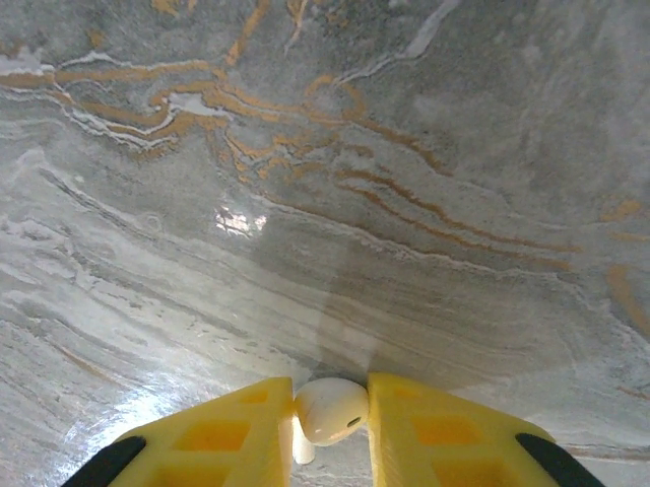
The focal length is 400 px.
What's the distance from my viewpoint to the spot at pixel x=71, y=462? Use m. 0.144 m
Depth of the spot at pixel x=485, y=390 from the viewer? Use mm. 87 mm
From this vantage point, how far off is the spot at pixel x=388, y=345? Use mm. 86 mm
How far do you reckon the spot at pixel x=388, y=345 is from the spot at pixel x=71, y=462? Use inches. 5.3 in
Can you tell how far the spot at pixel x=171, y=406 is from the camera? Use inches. 4.5 in
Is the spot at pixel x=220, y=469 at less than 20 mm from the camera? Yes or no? No
